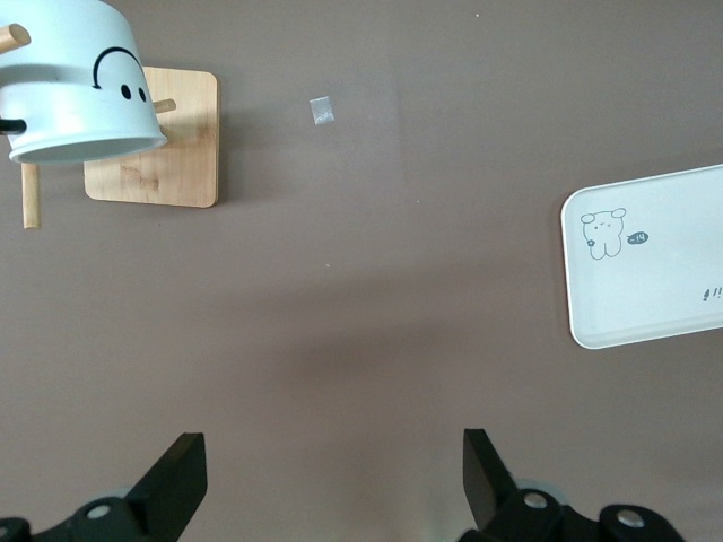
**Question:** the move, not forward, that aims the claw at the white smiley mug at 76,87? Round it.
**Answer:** 0.16 m to the left; 0.17 m up

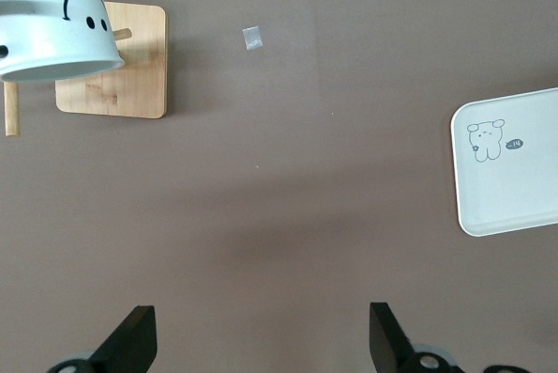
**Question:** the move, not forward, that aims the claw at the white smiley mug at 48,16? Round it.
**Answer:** 0.16 m to the left; 0.17 m up

